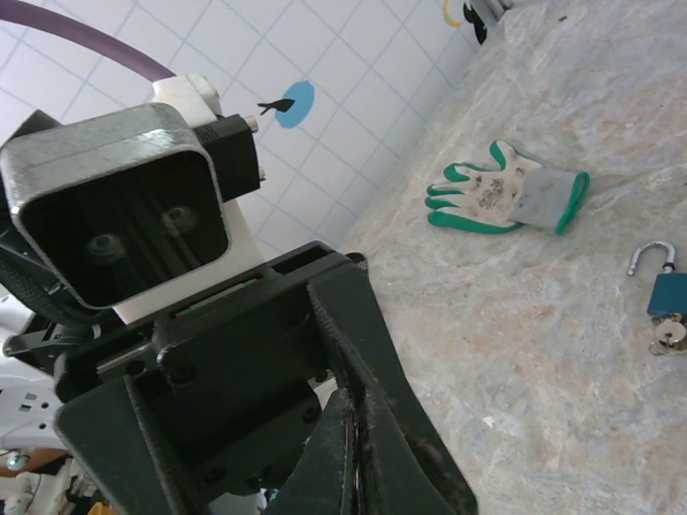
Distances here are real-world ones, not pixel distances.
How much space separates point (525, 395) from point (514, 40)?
56.0 cm

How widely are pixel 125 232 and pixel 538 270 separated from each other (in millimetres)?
413

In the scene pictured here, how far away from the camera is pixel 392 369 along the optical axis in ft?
0.388

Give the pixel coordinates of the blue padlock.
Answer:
(664, 294)

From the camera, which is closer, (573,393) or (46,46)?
(573,393)

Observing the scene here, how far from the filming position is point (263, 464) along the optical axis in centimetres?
15.6

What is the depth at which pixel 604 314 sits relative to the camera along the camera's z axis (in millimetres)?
361

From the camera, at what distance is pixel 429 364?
1.561 ft

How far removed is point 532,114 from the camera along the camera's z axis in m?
0.550

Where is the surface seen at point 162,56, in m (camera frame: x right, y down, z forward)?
(-0.264, -0.288, 0.594)

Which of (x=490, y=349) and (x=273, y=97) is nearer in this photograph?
(x=490, y=349)

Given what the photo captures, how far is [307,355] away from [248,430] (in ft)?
0.108

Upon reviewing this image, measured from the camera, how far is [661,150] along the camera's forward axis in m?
0.395

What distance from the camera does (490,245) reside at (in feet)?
1.627

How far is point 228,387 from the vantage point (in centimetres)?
14.0

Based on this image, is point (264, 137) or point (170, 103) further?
point (264, 137)

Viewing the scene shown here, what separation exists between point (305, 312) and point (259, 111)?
600 mm

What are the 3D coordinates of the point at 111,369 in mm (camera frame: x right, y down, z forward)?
(-74, 35, 130)
